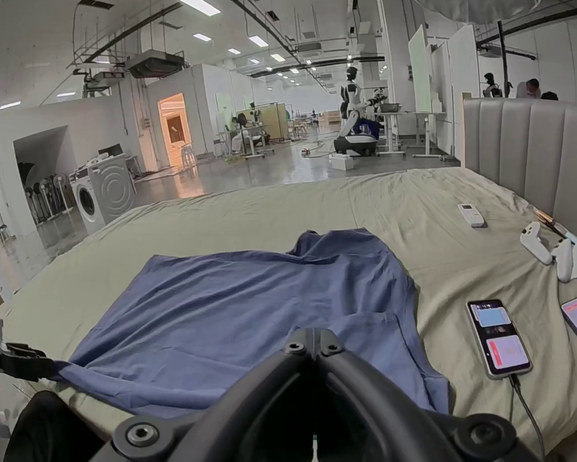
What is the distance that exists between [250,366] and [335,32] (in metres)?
8.330

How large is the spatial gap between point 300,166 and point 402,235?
3.571 m

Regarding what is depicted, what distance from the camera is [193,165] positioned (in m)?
6.525

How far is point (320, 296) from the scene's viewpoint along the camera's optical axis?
1.457ft

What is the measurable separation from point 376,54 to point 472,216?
7404 mm

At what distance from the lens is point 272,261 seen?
0.576 metres

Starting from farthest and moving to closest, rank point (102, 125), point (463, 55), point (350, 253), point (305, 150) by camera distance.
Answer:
point (102, 125) → point (305, 150) → point (463, 55) → point (350, 253)

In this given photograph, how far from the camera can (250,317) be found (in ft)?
1.388

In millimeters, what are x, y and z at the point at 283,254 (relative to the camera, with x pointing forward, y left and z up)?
(573, 13, -55)

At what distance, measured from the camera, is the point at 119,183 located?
249.7 centimetres

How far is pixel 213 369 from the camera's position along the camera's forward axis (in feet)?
1.085

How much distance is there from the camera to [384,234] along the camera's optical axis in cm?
60.2

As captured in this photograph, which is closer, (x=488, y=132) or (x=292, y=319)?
(x=292, y=319)

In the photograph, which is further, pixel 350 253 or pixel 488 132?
pixel 488 132

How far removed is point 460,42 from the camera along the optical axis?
1.858 metres

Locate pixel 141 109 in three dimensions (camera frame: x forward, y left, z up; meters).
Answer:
(6.425, 4.699, 3.727)

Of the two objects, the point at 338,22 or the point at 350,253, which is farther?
the point at 338,22

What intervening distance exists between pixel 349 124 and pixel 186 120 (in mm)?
5263

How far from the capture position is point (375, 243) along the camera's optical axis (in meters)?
0.550

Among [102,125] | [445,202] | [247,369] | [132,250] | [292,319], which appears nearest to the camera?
[247,369]

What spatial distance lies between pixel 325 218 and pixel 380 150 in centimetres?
385.9

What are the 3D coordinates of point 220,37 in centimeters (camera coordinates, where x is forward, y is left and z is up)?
(590.4, 222.7, 578.7)

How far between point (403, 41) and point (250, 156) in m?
4.621
